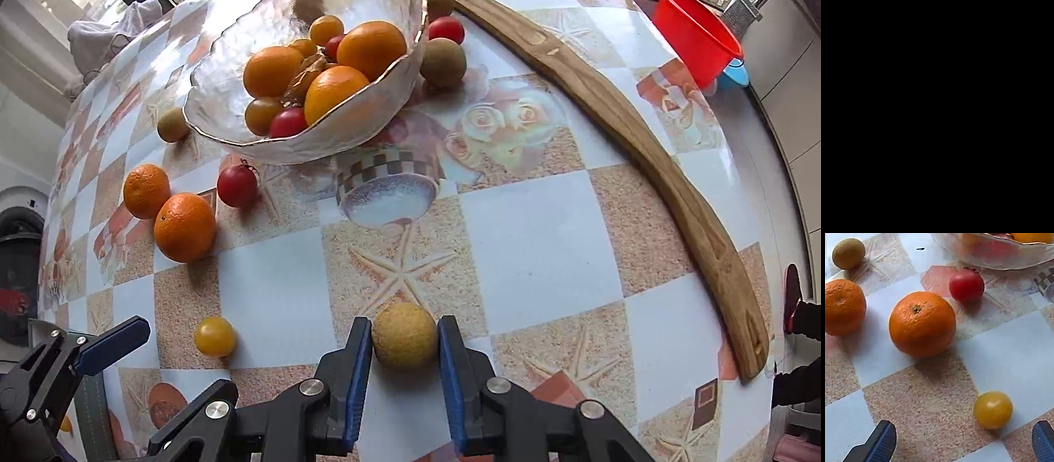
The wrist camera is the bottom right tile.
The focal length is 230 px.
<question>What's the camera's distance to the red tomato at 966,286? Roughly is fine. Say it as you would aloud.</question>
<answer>five inches</answer>
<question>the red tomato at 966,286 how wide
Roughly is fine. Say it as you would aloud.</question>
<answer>one inch</answer>
